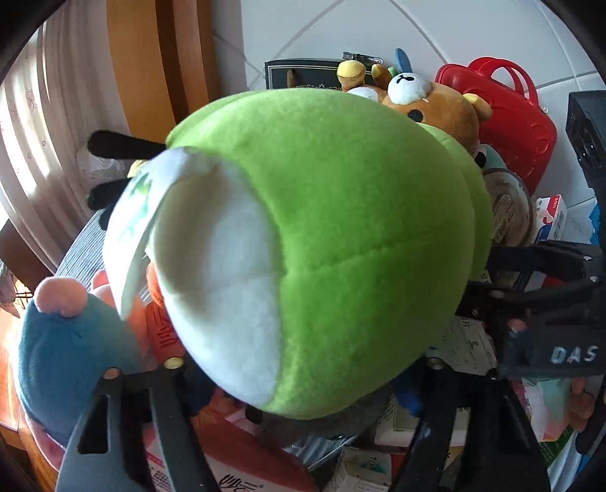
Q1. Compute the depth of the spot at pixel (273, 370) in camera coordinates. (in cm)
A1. Looks like 5.1 cm.

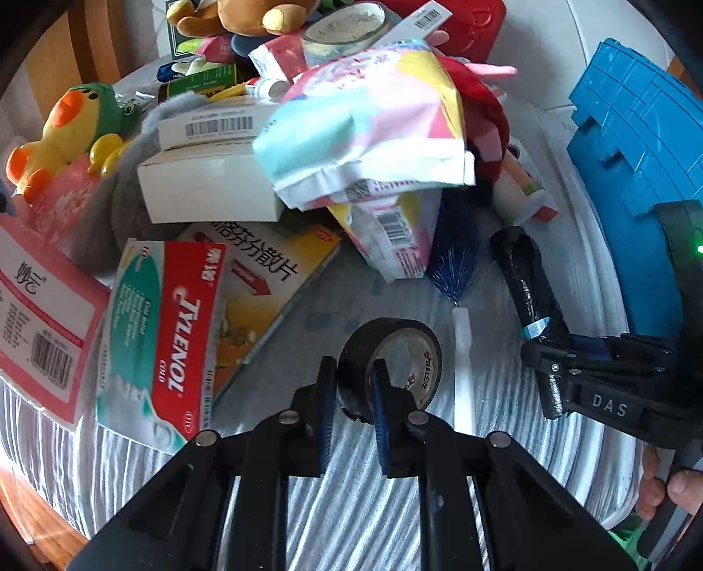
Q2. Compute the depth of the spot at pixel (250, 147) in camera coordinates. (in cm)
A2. Looks like 9.8 cm.

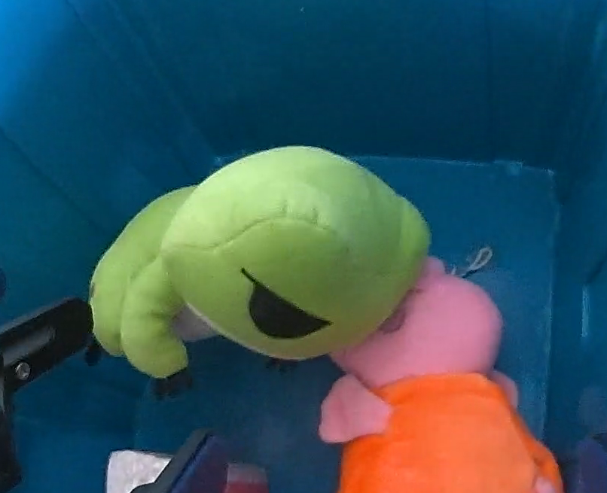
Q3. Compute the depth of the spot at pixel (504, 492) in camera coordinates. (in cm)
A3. Looks like 17.2 cm.

